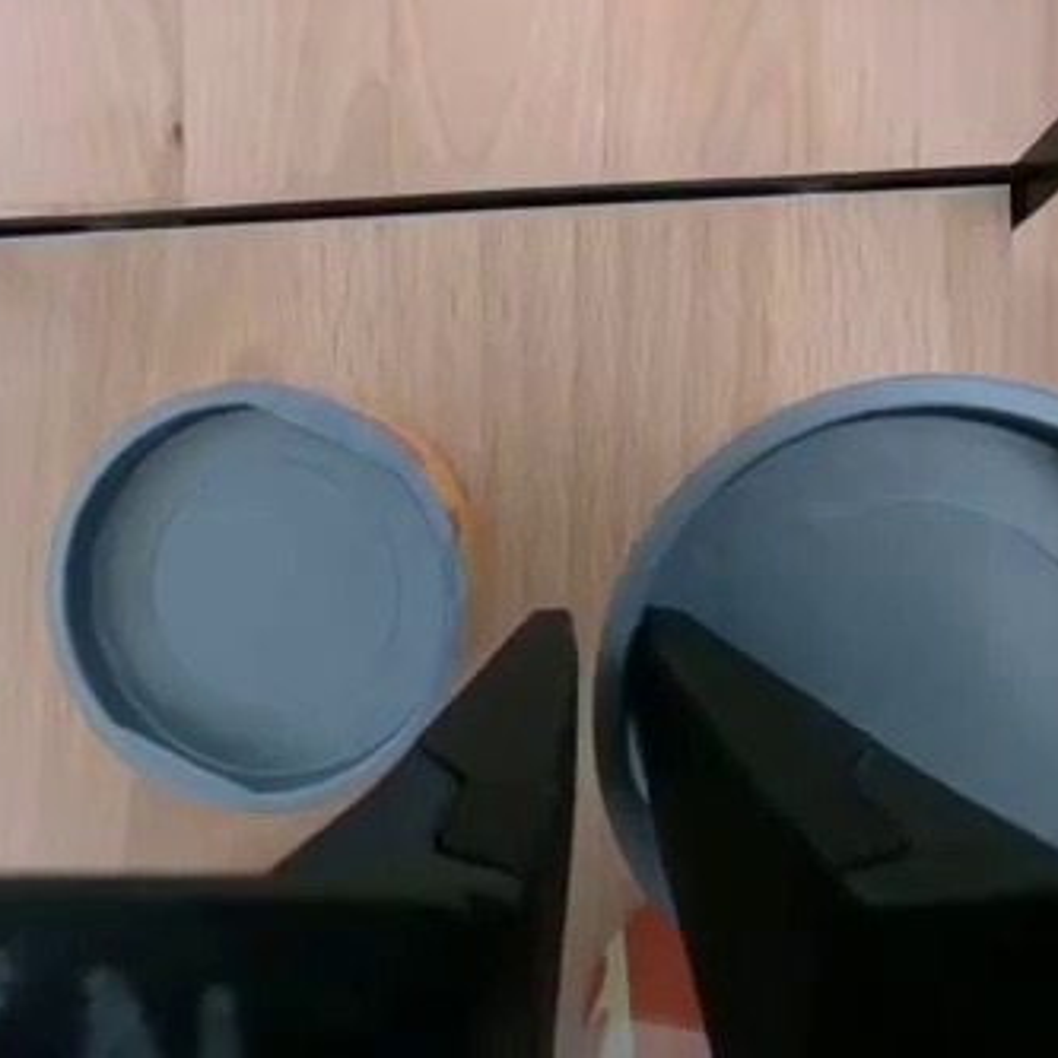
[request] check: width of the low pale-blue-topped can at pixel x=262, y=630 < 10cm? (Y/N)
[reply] Y
